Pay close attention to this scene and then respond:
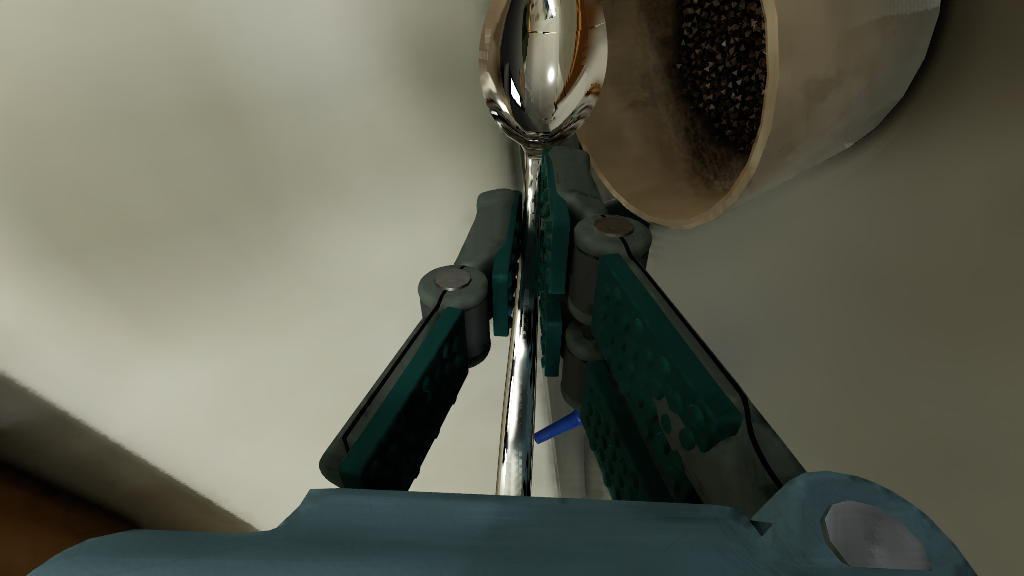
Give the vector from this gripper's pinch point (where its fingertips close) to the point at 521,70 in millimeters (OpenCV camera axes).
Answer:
(-2, -59, 20)

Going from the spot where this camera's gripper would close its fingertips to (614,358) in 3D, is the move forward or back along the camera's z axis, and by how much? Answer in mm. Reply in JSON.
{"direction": "back", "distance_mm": 52}

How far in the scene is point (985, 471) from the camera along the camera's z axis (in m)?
0.196

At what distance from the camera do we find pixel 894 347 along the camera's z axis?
212mm

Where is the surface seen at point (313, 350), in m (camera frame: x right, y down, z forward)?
(-0.195, 0.061, 0.448)

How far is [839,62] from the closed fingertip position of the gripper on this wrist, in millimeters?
106

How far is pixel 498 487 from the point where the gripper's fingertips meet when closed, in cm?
9.2

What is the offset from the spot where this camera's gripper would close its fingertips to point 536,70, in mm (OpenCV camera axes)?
(3, -59, 20)

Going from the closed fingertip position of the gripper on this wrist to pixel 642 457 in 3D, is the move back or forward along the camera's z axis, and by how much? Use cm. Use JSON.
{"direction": "back", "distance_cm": 5.3}

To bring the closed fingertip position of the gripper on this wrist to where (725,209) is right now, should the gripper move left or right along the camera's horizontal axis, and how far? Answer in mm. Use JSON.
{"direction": "right", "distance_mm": 72}

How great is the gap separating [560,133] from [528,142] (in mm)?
11

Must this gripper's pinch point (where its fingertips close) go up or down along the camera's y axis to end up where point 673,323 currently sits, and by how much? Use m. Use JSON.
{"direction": "down", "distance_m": 0.018}

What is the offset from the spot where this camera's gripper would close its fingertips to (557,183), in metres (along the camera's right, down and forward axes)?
(0.006, -0.012, -0.023)

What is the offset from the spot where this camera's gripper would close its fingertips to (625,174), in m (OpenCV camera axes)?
(0.053, -0.045, 0.104)

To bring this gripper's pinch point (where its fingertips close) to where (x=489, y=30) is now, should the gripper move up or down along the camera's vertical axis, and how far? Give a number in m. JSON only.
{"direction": "up", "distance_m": 0.067}

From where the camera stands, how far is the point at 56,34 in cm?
24.1

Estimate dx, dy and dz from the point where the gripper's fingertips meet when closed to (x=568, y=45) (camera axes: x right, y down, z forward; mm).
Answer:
(13, -66, 18)

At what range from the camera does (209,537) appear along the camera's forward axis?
0.039m

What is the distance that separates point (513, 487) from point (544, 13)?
0.161 m
